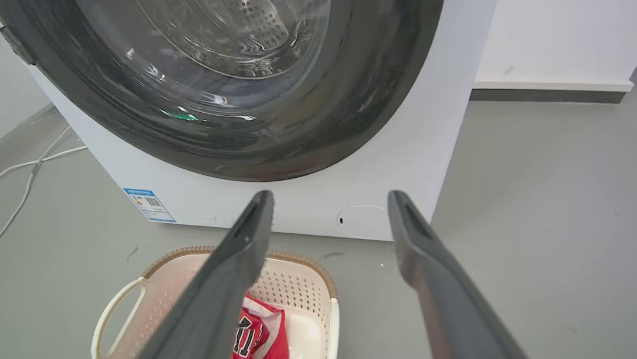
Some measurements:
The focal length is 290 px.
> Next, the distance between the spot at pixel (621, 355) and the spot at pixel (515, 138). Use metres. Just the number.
0.571
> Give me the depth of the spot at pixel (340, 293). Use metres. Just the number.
0.562
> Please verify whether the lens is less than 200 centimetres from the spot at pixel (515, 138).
yep
